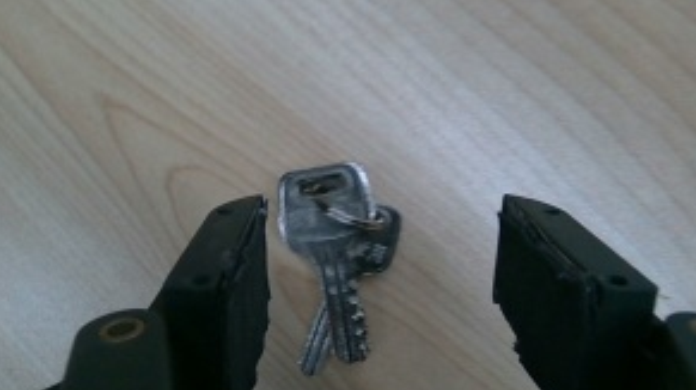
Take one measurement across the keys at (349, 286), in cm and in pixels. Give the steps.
Actual span ≈ 5.3 cm
Endpoints: (330, 165), (361, 358)
Span in the image = √((361 − 330)² + (358 − 165)²) = 195 px
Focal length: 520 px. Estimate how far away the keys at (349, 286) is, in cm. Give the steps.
Distance from the camera = focal length × actual span ÷ span in the image = 520 × 5.3 ÷ 195 = 14.1 cm
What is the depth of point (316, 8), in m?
0.152
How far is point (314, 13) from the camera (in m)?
0.152
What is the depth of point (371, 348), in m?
0.145
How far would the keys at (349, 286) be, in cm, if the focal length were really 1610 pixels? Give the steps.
Distance from the camera = focal length × actual span ÷ span in the image = 1610 × 5.3 ÷ 195 = 43.8 cm
